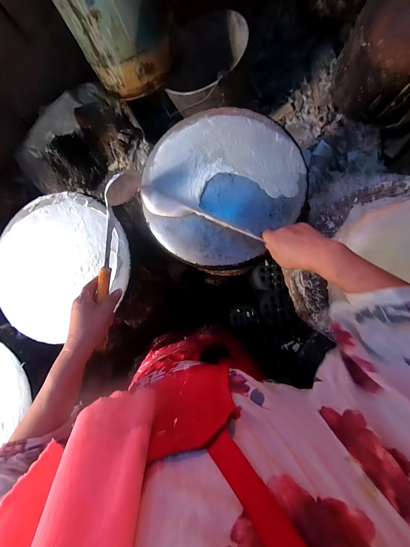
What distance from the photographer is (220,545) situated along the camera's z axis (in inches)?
5.41

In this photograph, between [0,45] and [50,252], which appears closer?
[50,252]

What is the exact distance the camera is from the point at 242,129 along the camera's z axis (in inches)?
20.58

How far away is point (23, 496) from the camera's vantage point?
0.611 ft

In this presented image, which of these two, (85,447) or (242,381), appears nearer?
(85,447)

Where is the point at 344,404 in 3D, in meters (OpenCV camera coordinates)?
(0.158, 0.148, 0.258)

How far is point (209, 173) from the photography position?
1.700 feet

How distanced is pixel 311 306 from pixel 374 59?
76.8 cm

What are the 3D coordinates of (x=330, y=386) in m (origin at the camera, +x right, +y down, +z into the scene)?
(0.159, 0.142, 0.287)

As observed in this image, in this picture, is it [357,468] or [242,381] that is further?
[242,381]

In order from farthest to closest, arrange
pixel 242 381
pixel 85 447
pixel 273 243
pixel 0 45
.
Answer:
pixel 0 45 → pixel 273 243 → pixel 242 381 → pixel 85 447

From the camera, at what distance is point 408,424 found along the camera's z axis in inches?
7.97

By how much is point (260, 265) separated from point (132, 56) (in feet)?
2.243

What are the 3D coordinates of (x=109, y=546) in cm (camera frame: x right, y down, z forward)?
(-5.9, 17.0, 14.1)

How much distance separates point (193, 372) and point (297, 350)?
0.423 m

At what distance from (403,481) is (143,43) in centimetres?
94.5

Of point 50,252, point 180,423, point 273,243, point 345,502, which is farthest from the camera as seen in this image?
point 50,252

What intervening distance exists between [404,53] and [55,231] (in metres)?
1.043

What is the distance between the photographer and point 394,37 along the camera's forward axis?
0.605m

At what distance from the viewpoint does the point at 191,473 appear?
7.30 inches

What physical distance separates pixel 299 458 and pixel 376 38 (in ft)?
3.324

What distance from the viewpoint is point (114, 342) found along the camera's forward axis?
0.975 meters

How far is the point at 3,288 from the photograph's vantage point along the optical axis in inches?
23.71
